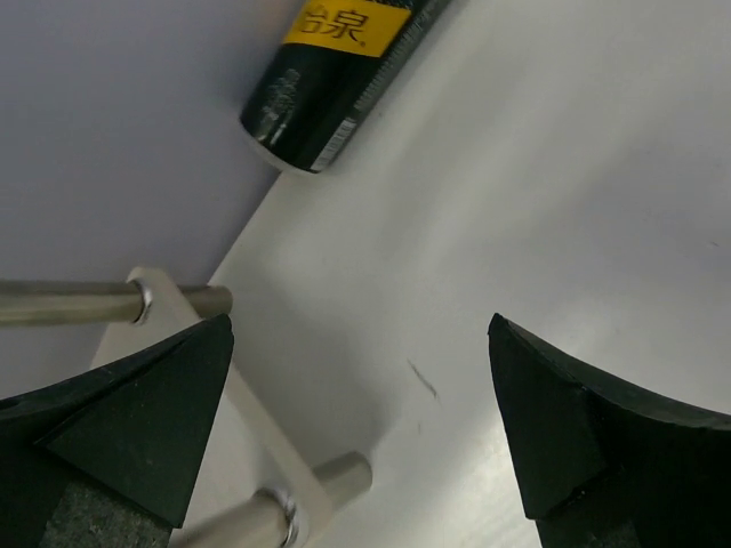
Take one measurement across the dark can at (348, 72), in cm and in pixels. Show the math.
Actual span: about 5.7 cm
Edge pixels: (291, 30), (380, 95)
Span in pixels = sqrt((380 - 291)^2 + (95 - 30)^2) = 110 px
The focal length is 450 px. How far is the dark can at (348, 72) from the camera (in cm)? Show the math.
Distance from the camera = focal length * actual span / span in pixels = 450 * 5.7 / 110 = 23.3 cm
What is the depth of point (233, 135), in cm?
26.8
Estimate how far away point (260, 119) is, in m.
0.24
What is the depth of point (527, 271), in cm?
21.2
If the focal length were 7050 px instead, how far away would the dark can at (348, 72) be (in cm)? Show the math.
Distance from the camera = focal length * actual span / span in pixels = 7050 * 5.7 / 110 = 365.3 cm
